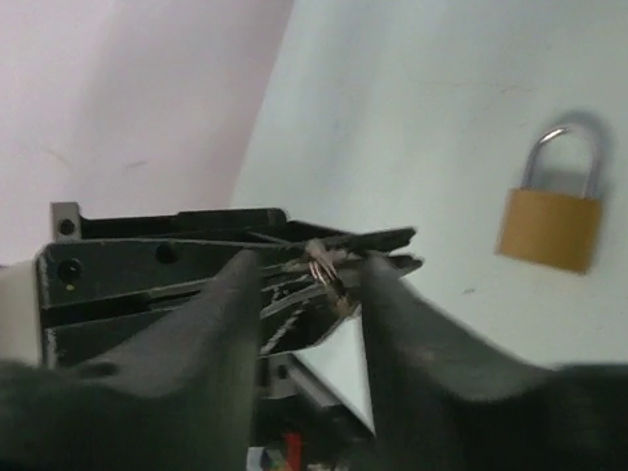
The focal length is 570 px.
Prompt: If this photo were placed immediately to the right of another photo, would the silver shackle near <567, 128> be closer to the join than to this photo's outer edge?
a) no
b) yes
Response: a

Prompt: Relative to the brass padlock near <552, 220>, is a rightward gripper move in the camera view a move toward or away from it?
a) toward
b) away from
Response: a

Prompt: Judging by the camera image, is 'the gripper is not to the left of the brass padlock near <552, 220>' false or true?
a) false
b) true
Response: a

